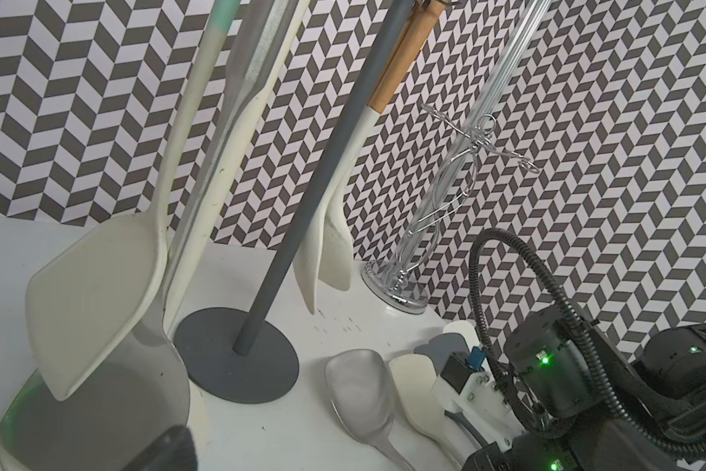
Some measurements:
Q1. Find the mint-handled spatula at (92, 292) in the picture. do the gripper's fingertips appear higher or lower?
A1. lower

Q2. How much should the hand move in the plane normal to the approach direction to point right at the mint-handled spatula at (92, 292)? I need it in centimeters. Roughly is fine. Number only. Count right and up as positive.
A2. -17, -7

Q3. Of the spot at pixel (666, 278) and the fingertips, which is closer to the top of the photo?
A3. the spot at pixel (666, 278)

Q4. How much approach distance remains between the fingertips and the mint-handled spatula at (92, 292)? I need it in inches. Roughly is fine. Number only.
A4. 5

